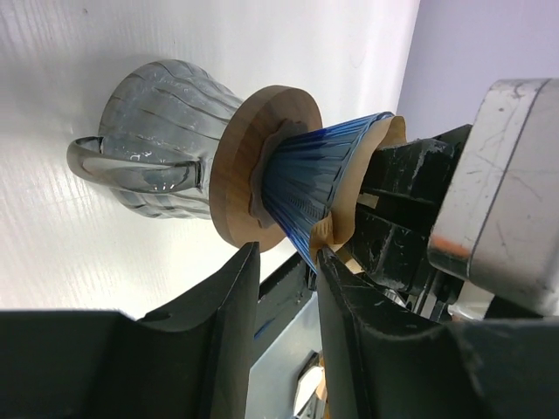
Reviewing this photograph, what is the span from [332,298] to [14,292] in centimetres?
20.5

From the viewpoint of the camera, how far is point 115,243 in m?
0.248

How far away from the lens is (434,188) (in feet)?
0.378

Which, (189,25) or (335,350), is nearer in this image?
(335,350)

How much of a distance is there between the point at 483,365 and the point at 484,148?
5.1 centimetres

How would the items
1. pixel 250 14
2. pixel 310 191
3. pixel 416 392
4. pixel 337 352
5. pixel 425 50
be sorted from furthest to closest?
pixel 425 50
pixel 250 14
pixel 310 191
pixel 337 352
pixel 416 392

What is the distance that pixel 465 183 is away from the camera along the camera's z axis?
70 millimetres

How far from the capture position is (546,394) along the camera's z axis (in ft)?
0.095

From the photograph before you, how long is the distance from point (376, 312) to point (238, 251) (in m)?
0.069

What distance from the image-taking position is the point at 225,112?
19.5cm

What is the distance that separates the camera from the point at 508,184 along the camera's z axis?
6.2 centimetres

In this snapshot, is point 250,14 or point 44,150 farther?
point 250,14

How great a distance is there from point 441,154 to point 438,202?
1.6 cm

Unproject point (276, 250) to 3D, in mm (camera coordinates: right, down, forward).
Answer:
(-10, 55, 474)

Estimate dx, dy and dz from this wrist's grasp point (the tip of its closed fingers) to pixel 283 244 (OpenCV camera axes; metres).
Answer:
(-0.002, 0.030, 0.338)

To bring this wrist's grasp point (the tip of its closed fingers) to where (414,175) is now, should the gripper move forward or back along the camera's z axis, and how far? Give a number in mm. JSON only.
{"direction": "back", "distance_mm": 33}

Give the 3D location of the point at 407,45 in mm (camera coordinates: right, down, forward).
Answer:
(240, -319, 657)

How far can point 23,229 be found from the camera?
0.192 m

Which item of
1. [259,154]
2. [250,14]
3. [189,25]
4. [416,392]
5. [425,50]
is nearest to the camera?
[416,392]

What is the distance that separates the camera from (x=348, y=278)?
4.03 inches

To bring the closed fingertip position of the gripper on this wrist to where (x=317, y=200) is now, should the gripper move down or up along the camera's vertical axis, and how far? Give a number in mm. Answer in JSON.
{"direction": "up", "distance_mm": 23}

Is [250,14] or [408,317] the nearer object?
[408,317]

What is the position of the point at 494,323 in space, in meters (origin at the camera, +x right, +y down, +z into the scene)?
(0.021, 0.011, 0.033)

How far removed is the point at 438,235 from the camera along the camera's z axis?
2.88 inches

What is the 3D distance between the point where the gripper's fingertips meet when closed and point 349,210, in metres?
0.034

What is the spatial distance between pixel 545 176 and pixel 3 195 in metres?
0.228

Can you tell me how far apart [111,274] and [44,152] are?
104 mm
